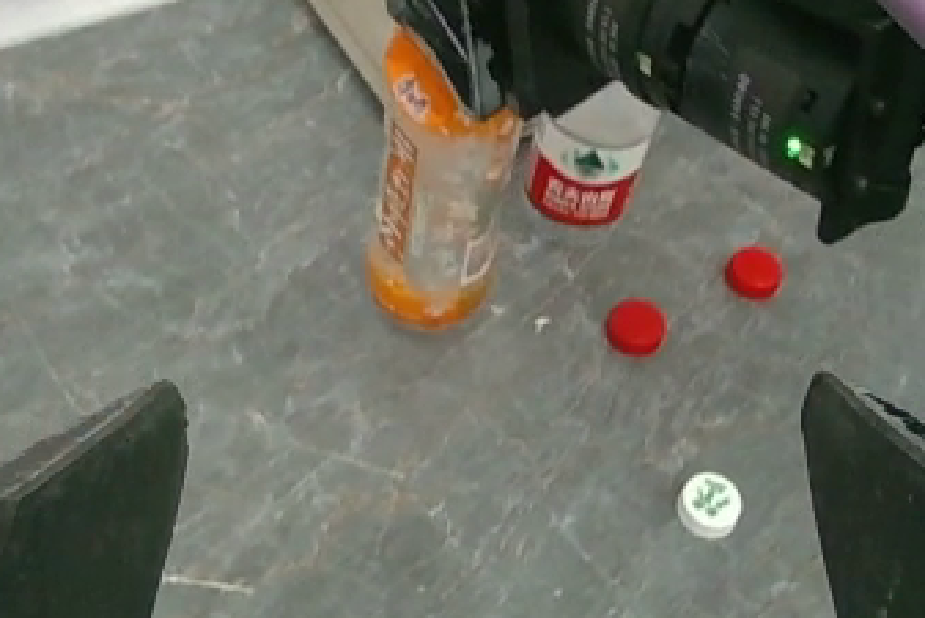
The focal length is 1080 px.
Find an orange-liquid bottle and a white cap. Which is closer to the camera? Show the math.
Orange-liquid bottle: pixel (446, 166), depth ≈ 45.5 cm
White cap: pixel (706, 504), depth ≈ 52.6 cm
Comparison: 45.5 < 52.6
Closer: orange-liquid bottle
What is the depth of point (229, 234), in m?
0.609
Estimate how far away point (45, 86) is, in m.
0.670
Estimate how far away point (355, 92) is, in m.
0.698
